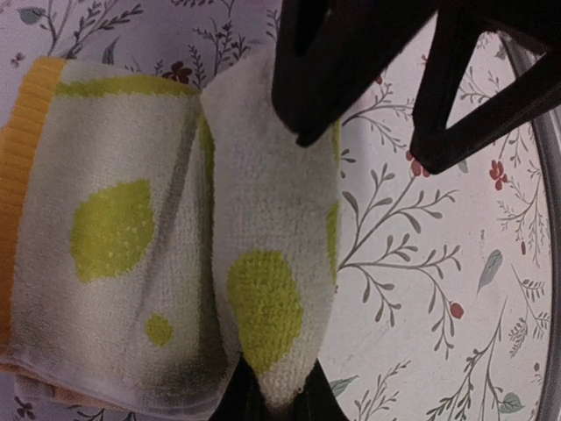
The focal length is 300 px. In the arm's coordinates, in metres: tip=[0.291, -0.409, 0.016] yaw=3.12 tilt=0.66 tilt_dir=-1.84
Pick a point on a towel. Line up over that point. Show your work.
Towel: at (170, 219)
Spot straight below the gripper: (272, 346)
Gap right in the picture ≈ -0.037 m
Gap up in the picture ≈ 0.047 m
Picture right, in the arm's axes = (cos(yaw), sin(yaw)) = (cos(3.12), sin(3.12)) = (-1.000, 0.022)
Picture up, in the arm's axes = (-sin(yaw), cos(yaw)) = (-0.022, -1.000)
Move = gap right × picture right + gap up × picture up = -0.037 × (-1.000, 0.022) + 0.047 × (-0.022, -1.000) = (0.036, -0.048) m
Target = tip + move = (0.291, -0.409) + (0.036, -0.048) = (0.327, -0.457) m
Length of the move = √(0.036² + (-0.048)²) = 0.060 m
Lined up before moving (within 0.02 m)? 0.060 ≥ 0.02, so no
